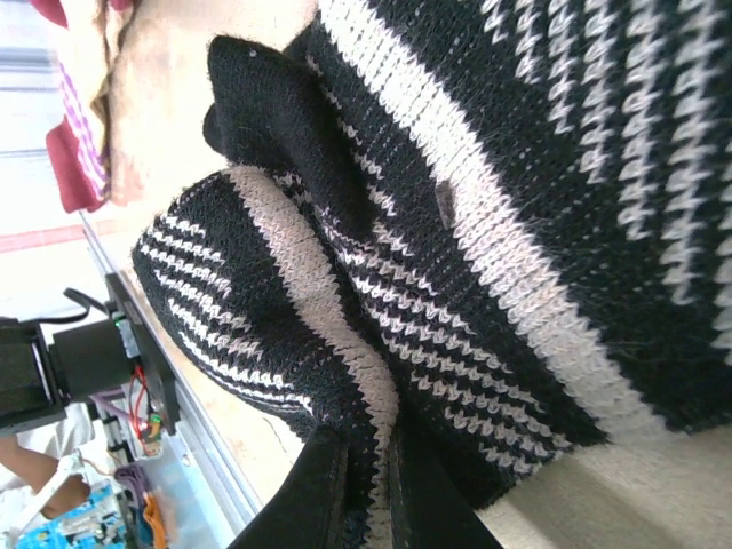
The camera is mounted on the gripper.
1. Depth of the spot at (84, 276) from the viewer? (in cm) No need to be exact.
Close to 65 centimeters.
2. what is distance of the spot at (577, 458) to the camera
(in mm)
It's about 72 millimeters away.
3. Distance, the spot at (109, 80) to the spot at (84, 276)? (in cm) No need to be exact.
Straight line: 46 centimeters.
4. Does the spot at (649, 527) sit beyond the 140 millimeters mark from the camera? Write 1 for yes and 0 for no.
0
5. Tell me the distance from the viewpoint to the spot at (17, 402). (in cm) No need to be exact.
I'd say 35 centimeters.
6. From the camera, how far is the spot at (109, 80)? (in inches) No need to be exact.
Approximately 11 inches.
